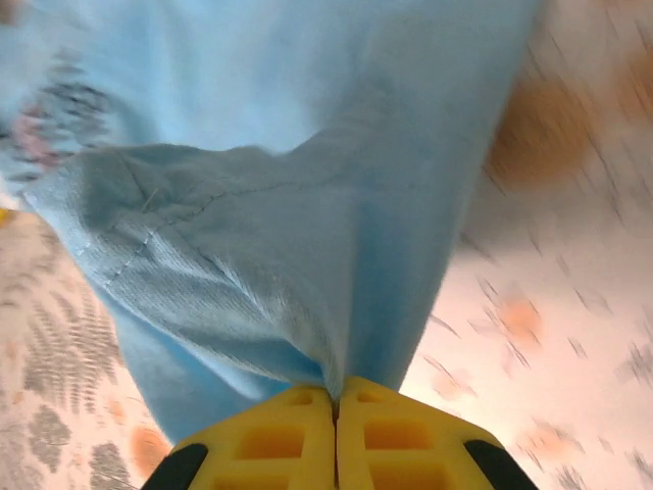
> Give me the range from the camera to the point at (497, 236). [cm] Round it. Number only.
15
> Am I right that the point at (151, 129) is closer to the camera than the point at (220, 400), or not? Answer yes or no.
no
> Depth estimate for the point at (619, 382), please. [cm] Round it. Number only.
13
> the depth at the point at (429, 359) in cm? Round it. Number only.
16
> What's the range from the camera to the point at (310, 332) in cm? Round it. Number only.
8
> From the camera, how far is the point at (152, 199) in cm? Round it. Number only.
8
